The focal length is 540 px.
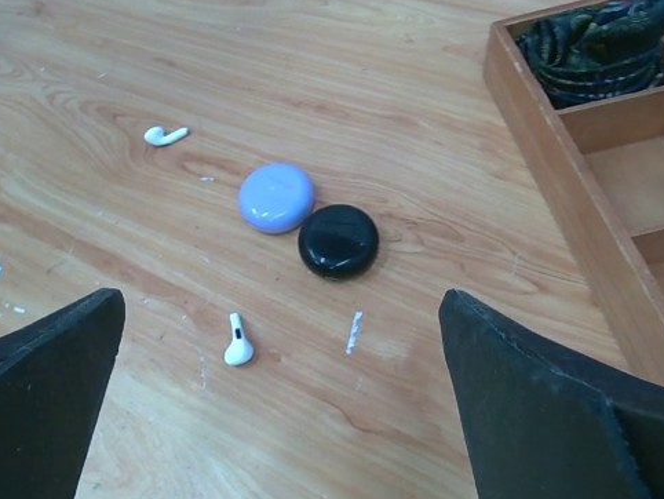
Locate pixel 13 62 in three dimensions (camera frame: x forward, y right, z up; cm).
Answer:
(47.3, -29.6, 17.3)

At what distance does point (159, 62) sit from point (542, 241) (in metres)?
0.338

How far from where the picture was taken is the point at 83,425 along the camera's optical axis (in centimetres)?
12.3

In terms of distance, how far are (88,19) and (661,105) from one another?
48.0 centimetres

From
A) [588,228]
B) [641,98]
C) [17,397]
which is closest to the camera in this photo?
[17,397]

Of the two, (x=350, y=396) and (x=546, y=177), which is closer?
(x=350, y=396)

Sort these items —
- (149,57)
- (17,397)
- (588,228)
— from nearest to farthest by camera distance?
(17,397) < (588,228) < (149,57)

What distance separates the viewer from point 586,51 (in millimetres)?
313

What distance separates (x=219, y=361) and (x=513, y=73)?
0.253m

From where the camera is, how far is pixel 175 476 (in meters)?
0.280

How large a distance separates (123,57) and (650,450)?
0.492 m

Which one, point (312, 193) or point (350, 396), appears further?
point (312, 193)

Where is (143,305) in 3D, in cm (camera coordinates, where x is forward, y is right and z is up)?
(33.3, -11.9, -3.5)

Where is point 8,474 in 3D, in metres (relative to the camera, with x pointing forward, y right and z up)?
(0.091, -0.057, -0.040)

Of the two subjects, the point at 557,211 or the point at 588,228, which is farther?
the point at 557,211

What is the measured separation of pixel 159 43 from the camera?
461 millimetres

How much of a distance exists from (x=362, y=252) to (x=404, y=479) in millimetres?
121

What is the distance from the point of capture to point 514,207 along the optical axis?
1.116 ft

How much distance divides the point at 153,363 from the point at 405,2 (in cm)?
35.1

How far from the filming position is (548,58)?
32.2 cm

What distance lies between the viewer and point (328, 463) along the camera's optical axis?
0.909ft

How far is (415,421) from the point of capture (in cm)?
28.3

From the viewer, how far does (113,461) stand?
28.8 centimetres
